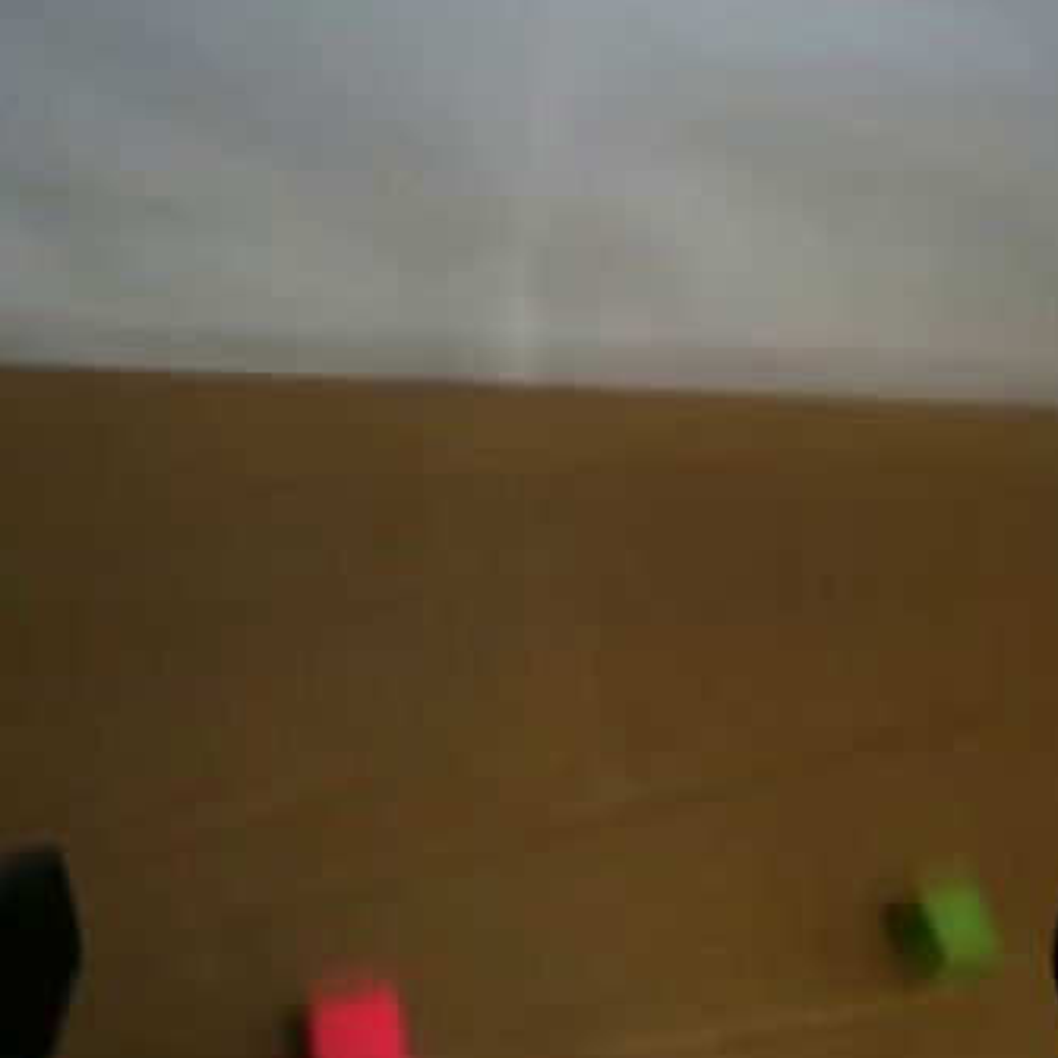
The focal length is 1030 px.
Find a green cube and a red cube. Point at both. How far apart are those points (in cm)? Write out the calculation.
Green cube: pixel (942, 923), depth ≈ 38.7 cm
Red cube: pixel (355, 1037), depth ≈ 30.7 cm
Offset across the image ≈ 20.8 cm
Depth offset = 38.7 − 30.7 = 8.0 cm
Straight-line distance = √(offset across the image² + depth offset²) = √(20.8² + 8.0²) = 22.3 cm
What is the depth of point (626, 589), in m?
0.501
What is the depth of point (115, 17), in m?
0.432
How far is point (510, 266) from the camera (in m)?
0.576
